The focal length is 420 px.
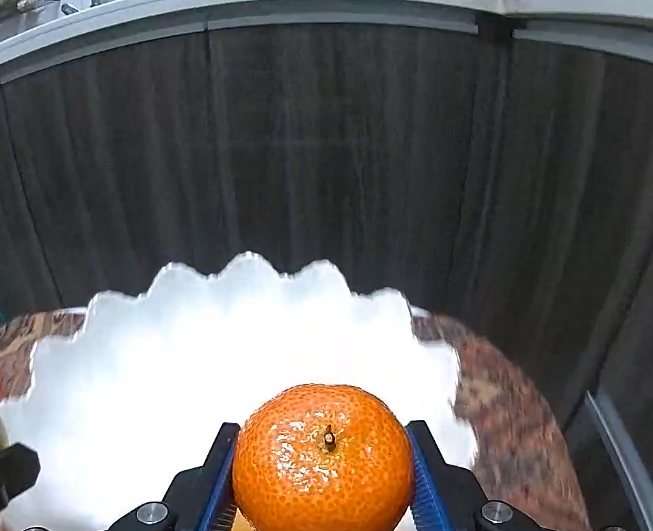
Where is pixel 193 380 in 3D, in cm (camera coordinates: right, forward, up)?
(-9.9, 29.6, -8.4)

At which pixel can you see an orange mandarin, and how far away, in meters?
(323, 470), 0.083 meters

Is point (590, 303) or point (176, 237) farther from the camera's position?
point (176, 237)

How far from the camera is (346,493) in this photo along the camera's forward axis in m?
0.080

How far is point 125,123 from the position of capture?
0.603 meters

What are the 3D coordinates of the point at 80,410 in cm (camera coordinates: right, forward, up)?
(-17.3, 24.6, -9.6)

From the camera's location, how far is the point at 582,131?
37.7 centimetres

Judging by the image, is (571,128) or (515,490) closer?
(515,490)

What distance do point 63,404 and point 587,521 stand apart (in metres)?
0.362

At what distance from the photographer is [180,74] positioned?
0.570m

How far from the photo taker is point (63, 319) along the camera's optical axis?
371 mm

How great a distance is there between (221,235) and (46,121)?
0.386 metres

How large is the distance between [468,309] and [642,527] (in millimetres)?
561

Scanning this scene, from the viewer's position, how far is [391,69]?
576 millimetres

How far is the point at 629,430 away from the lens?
297mm

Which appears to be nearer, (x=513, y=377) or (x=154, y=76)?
(x=513, y=377)

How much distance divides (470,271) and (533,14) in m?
0.469

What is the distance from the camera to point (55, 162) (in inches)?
24.63
